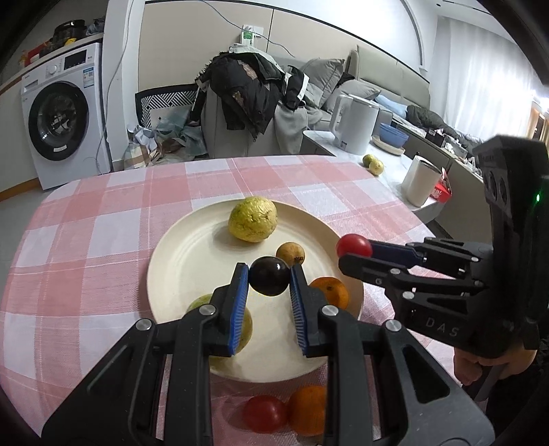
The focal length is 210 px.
- Where in the image do you see a cream plate, and how far from the camera (in centimetres)?
= x=178, y=260, 17.9 centimeters
- Depth-wise, how much farther is the point at x=141, y=142 than the point at x=211, y=66 in centimetres?
= 16.6
- the depth at the point at x=347, y=87 in centimetres?
= 114.0
- Point to a dark purple fruit.
= x=268, y=281
